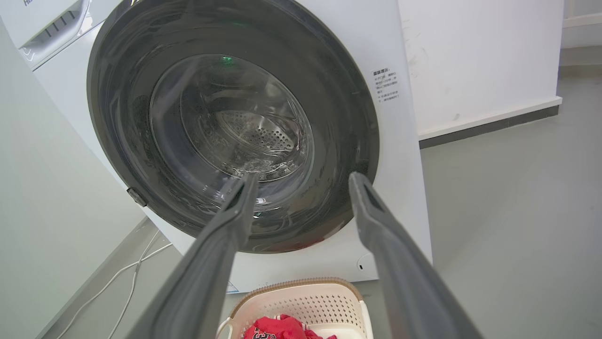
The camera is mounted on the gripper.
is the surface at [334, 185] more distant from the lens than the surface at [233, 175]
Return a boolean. false
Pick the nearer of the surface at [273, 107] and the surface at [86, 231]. the surface at [273, 107]
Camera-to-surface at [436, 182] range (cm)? ~84.7 centimetres
